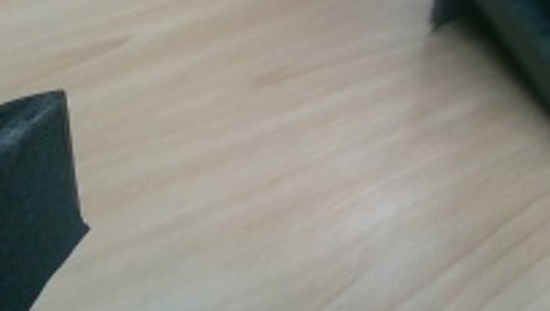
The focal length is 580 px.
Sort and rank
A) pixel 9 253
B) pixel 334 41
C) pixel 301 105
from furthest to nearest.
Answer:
1. pixel 334 41
2. pixel 301 105
3. pixel 9 253

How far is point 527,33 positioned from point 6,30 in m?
0.22

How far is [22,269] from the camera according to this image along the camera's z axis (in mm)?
76

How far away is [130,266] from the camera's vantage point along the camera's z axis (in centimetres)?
18.7

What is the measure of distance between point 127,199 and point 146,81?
0.194 feet

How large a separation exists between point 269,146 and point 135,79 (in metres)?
0.07

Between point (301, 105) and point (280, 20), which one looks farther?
point (280, 20)

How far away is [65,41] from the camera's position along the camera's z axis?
0.26 metres

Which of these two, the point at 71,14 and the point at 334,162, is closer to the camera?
the point at 334,162

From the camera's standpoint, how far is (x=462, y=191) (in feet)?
0.66

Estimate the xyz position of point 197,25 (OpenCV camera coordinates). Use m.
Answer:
(-0.036, -0.060, 0.264)

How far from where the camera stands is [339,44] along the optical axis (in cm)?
25.4

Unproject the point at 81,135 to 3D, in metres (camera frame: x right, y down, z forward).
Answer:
(-0.073, -0.008, 0.222)

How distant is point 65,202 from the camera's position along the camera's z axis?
0.08 meters

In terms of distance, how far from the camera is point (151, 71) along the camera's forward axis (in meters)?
0.24

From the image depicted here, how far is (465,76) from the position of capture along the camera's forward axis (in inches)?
9.44

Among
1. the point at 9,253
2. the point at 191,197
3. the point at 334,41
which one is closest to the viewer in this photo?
the point at 9,253

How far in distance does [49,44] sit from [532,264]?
0.697ft

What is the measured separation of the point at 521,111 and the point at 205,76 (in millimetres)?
129

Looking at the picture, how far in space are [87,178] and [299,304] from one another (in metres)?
0.09

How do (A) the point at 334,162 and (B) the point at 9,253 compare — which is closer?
(B) the point at 9,253

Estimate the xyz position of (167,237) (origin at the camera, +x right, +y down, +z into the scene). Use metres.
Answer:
(-0.035, 0.026, 0.193)

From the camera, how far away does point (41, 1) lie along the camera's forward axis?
278 mm
